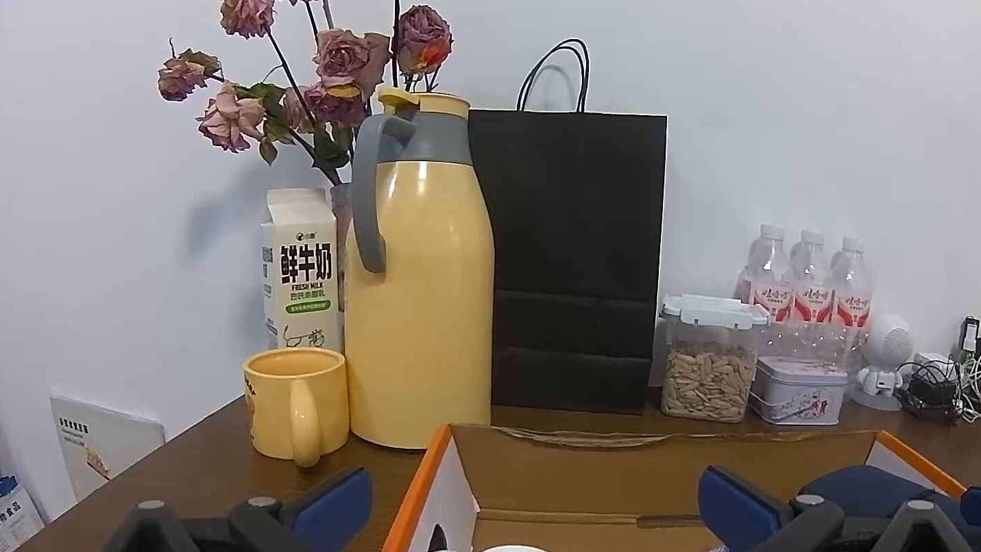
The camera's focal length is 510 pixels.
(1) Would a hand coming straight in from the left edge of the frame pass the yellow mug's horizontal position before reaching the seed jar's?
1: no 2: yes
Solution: 2
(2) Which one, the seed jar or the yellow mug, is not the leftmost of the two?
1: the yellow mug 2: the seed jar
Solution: 2
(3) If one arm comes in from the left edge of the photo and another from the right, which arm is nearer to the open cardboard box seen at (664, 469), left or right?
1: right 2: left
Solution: 1
